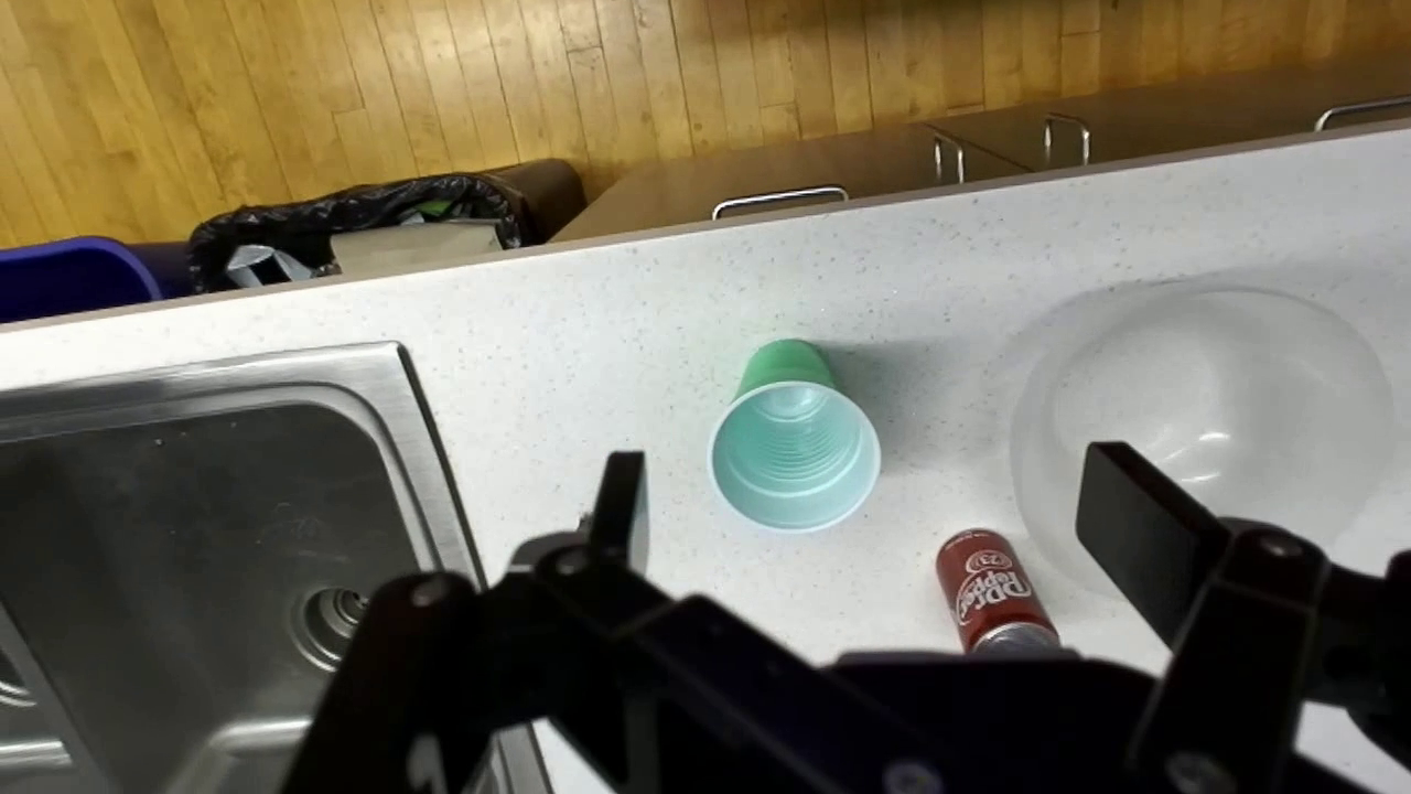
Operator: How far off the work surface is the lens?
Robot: The camera is at 0.502 m.
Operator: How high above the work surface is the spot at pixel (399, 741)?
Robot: It's 0.441 m up.
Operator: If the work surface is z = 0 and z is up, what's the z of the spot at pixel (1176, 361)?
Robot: Its height is 0.000 m.
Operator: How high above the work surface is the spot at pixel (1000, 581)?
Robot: It's 0.066 m up.
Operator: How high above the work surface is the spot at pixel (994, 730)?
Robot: It's 0.437 m up.
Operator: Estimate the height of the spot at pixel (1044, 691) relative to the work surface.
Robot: It's 0.431 m up.
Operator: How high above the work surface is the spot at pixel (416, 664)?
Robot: It's 0.429 m up.
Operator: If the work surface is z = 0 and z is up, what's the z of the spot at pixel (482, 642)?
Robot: Its height is 0.417 m.
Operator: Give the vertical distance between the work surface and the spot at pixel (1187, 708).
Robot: Its height is 0.440 m.
